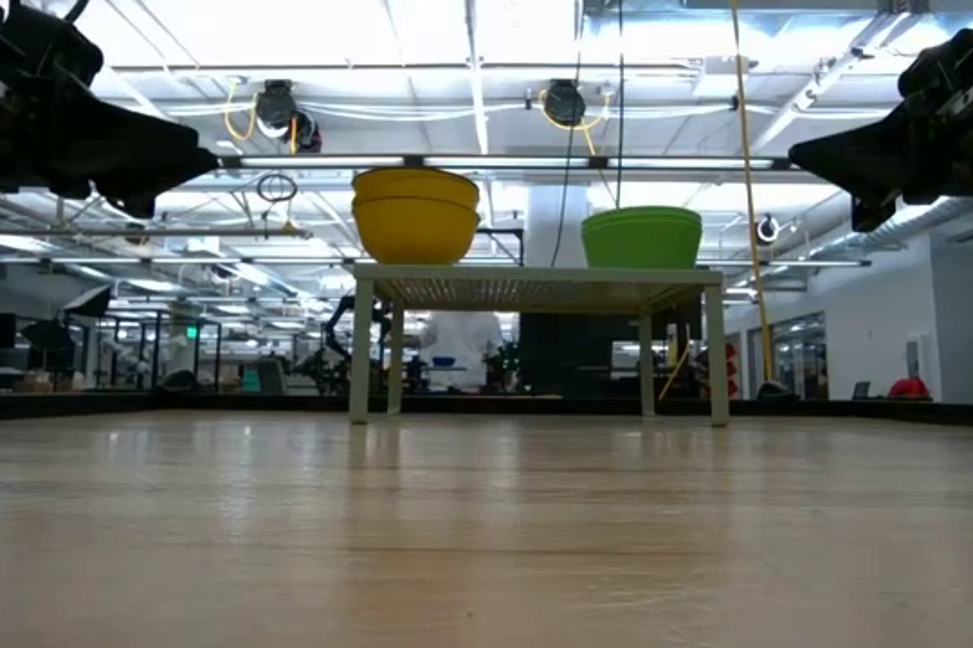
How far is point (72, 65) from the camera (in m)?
0.395
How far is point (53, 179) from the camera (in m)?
0.381
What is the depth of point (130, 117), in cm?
36.0
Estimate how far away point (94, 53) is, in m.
0.408
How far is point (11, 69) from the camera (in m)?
0.360
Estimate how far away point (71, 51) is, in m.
0.389
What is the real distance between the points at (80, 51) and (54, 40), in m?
0.023
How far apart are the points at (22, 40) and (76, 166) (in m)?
0.095
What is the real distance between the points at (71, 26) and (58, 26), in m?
0.011
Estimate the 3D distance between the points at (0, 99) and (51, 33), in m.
0.080
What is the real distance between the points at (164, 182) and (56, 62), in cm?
9.3
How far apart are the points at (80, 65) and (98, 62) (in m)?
0.014
